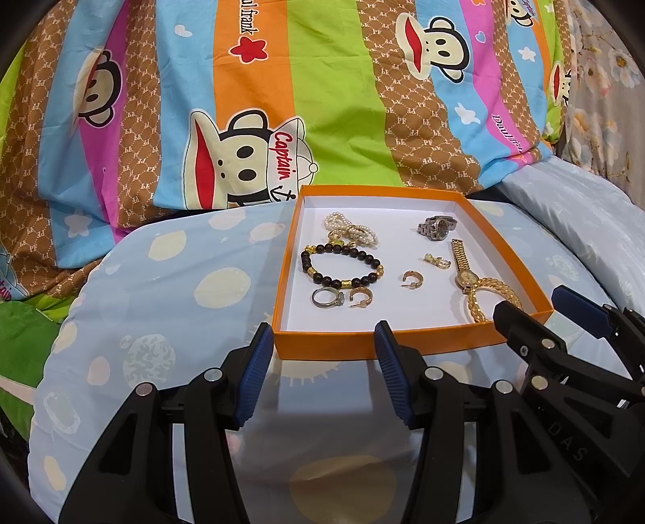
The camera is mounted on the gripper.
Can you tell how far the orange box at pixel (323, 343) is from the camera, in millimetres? 133
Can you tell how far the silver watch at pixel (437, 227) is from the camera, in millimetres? 243
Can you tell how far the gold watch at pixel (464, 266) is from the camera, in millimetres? 210
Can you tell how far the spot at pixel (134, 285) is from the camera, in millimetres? 201
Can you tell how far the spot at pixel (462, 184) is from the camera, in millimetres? 355
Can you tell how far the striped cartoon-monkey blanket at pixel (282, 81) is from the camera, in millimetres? 328
